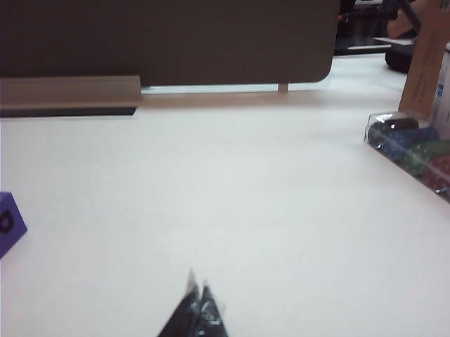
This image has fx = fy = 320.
Question: how far do I still have to push forward to be even with the purple block seen at <13, 227>
A) 27.8 cm
B) 17.4 cm
Answer: B

Question: Operator question: is the purple block seen at <13, 227> to the gripper's left in this view?
A) Yes
B) No
Answer: A

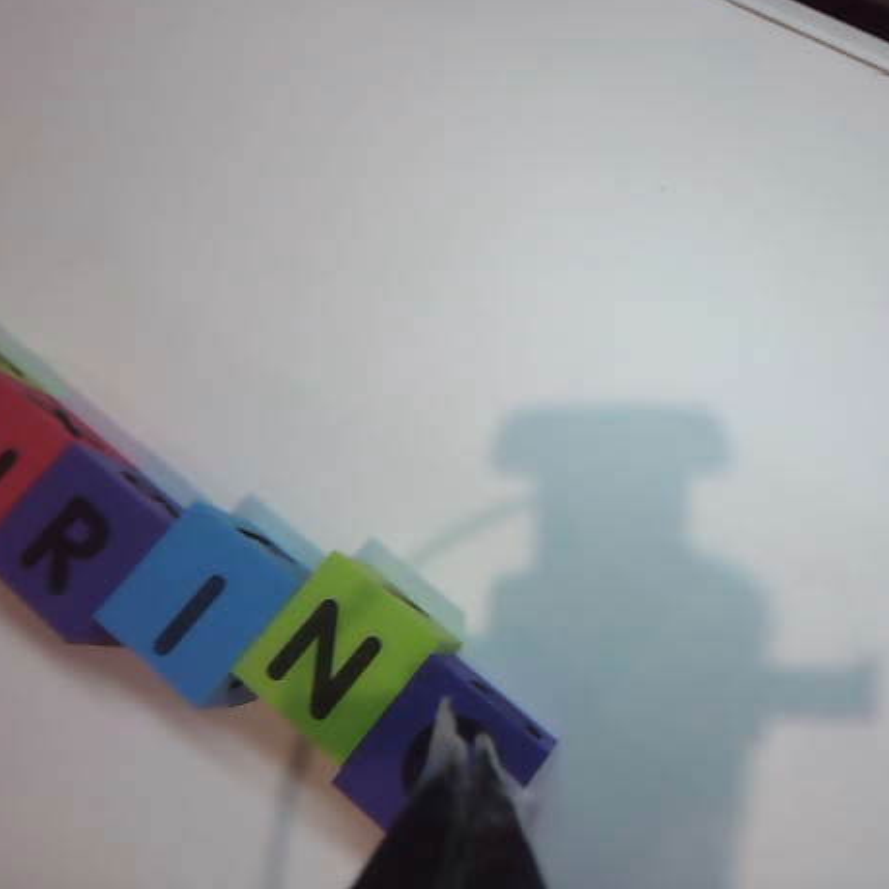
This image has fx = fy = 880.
Question: how far do I still have to push forward to be even with the purple block seen at <375, 777>
A) 23.6 cm
B) 16.6 cm
C) 33.5 cm
D) 11.7 cm
Answer: D

Question: Operator question: is the blue block seen at <213, 584> to the gripper's left in this view?
A) No
B) Yes
Answer: B

